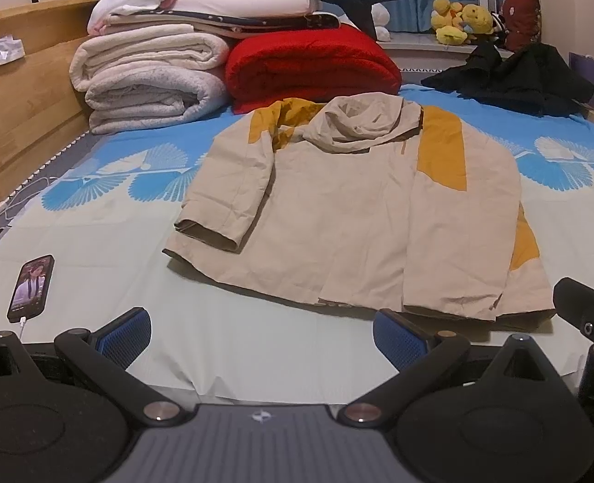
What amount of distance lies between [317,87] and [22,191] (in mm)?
1053

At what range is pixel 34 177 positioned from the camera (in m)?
0.91

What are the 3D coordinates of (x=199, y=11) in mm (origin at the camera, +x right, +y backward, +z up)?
(-337, -1005, 838)

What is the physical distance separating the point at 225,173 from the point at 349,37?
2.424 feet

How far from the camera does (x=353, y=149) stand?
2.553 feet

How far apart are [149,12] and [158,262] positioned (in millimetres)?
1005

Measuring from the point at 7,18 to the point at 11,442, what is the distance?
136.2cm

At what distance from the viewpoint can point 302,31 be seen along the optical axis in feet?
3.37

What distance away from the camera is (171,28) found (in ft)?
3.24

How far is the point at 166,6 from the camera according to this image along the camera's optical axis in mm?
982

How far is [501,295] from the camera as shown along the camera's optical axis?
0.38m

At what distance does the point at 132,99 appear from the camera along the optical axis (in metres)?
1.09

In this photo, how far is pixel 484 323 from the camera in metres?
0.38

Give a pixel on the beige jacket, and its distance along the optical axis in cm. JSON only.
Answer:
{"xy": [356, 215], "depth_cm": 54.9}

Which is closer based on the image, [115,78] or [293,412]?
[293,412]

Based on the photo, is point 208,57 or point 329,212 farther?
point 208,57

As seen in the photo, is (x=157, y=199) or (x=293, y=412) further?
(x=157, y=199)

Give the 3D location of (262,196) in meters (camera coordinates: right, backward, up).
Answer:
(-0.062, -0.610, 0.081)
